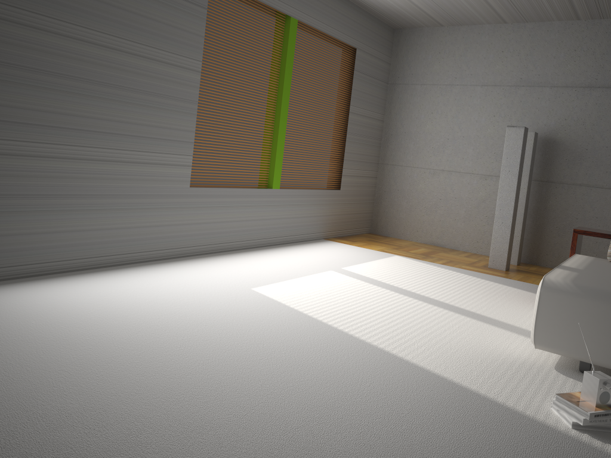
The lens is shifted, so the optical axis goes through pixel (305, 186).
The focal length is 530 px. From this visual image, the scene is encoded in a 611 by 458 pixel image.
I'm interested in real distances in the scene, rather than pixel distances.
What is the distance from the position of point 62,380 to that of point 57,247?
6.08ft

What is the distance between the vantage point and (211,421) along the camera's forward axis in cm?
207

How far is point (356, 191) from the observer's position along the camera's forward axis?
764 cm

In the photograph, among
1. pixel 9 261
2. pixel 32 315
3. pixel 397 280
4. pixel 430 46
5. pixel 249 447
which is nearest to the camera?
pixel 249 447

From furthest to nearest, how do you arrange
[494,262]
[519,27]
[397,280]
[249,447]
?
[519,27] > [494,262] > [397,280] > [249,447]

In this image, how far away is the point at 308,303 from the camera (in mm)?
3877

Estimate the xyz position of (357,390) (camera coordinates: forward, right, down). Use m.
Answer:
(2.50, 0.25, 0.96)

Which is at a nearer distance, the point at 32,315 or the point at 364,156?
the point at 32,315

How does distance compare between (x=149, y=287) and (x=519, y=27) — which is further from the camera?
(x=519, y=27)

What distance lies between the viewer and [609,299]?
293 cm

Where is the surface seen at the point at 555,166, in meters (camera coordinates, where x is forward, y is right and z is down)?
(6.73, 3.19, -0.26)

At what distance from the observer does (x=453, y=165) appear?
747 centimetres

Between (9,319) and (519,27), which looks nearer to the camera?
(9,319)

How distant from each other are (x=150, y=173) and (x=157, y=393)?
258 centimetres

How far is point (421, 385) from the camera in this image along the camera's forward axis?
264 centimetres

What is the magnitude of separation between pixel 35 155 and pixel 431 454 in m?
3.15

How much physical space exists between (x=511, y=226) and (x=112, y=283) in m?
4.44

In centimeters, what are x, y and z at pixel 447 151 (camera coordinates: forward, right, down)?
(752, 202, -51)

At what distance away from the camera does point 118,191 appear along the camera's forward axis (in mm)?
4282

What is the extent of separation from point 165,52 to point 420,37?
4491mm

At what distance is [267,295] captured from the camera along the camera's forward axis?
3.98 metres

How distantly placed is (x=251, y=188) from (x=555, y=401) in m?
3.77

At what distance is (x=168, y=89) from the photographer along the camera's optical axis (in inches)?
180
